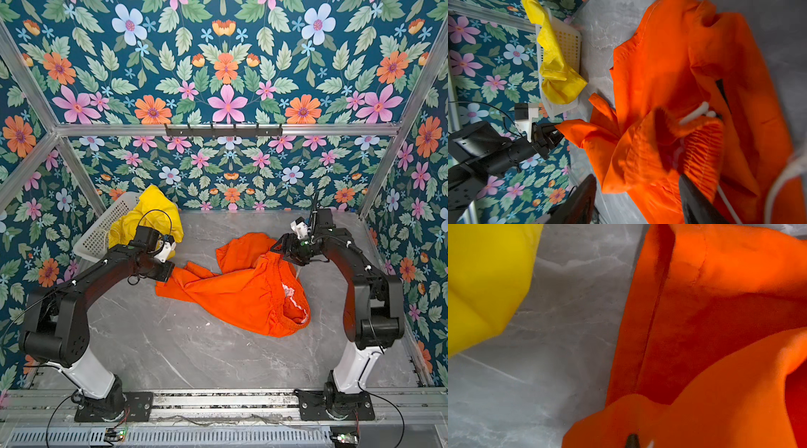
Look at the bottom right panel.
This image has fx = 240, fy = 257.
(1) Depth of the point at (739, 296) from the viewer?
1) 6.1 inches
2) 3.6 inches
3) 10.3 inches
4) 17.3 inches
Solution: 1)
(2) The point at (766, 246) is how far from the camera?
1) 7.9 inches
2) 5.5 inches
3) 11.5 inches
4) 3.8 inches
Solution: 2)
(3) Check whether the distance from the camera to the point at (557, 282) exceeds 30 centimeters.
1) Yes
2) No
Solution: 2)
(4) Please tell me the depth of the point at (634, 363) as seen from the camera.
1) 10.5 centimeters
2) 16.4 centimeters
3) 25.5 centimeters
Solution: 2)
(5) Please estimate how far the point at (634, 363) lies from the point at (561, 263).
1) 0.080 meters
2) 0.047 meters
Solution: 1)
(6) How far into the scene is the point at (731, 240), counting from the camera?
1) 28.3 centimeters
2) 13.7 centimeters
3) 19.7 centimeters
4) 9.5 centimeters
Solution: 2)
